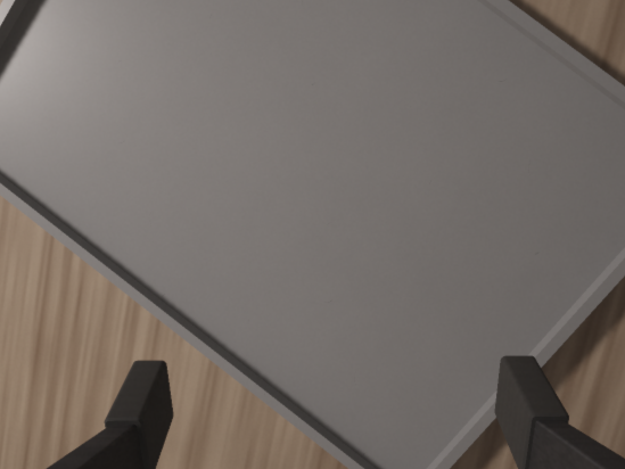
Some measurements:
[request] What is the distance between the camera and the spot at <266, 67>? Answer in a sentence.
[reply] From the viewpoint of this photo, the spot at <266, 67> is 27 cm away.
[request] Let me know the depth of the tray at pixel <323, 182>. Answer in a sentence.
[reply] The depth of the tray at pixel <323, 182> is 27 cm.
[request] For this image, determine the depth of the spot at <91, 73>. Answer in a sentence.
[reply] The distance from the camera to the spot at <91, 73> is 28 cm.
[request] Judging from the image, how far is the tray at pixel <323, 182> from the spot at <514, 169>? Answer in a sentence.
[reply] The direct distance between the tray at pixel <323, 182> and the spot at <514, 169> works out to 8 cm.
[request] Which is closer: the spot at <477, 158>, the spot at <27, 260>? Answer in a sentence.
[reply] Of the spot at <477, 158> and the spot at <27, 260>, the shallower in depth is the spot at <477, 158>.
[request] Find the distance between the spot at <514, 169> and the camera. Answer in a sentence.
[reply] The spot at <514, 169> is at a depth of 26 cm.
